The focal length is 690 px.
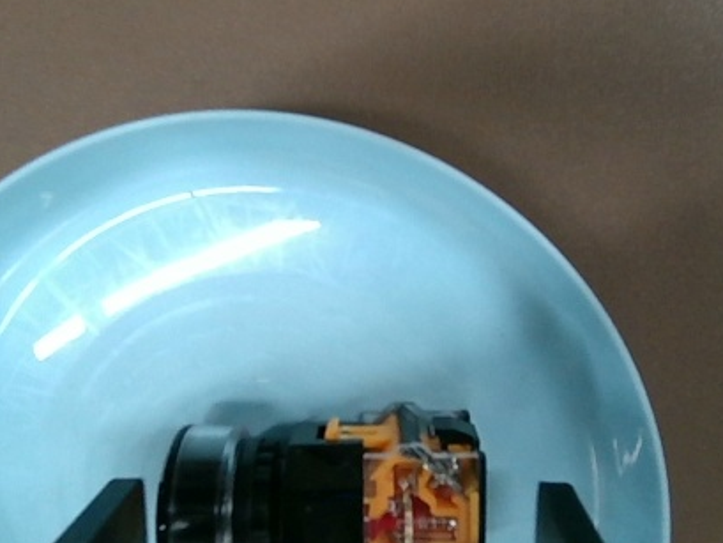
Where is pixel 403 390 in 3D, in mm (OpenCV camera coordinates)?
(10, 27, 160)

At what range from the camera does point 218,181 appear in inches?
5.96

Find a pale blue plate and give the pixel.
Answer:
(257, 221)

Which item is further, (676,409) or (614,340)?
(676,409)

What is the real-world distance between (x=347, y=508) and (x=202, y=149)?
0.081 m

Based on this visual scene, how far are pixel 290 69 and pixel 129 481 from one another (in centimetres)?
9.8

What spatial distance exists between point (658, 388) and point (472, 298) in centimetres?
5.2

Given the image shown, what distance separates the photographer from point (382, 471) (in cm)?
14.1

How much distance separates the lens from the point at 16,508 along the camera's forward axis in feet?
0.555

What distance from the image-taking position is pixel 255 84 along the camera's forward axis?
15.9 cm

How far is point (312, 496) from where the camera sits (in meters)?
0.140

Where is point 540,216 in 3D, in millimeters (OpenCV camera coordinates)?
(42, -13, 159)

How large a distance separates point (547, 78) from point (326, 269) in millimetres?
66

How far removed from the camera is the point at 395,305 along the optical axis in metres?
0.155

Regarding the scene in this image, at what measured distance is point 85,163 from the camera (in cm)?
14.9

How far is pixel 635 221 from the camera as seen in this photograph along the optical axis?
15.7cm

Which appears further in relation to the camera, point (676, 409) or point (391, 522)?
point (676, 409)
